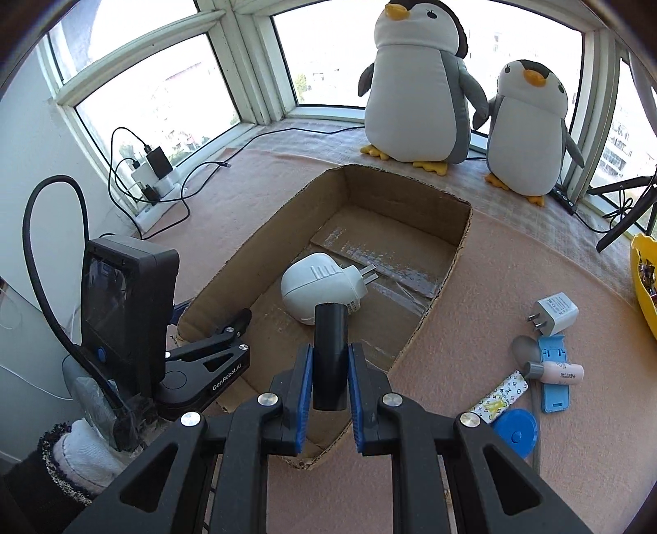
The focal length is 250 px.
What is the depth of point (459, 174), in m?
0.332
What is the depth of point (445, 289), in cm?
23.6
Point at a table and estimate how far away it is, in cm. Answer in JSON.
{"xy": [513, 263], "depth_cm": 23.4}
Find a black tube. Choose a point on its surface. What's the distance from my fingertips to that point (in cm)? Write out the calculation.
Where the fingertips would meet: at (332, 356), depth ≈ 12.9 cm
Black tube: at (329, 353), depth ≈ 11.0 cm
Ahead = object depth - fingertip depth = 11.0 - 12.9 = -1.9 cm
Right of the fingertips ≈ -0.1 cm
Down from the fingertips ≈ -0.6 cm
Distance = √(ahead² + right² + down²) = √((-1.9)² + (-0.1)² + (-0.6)²) = 2.0 cm
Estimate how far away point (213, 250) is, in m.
0.330
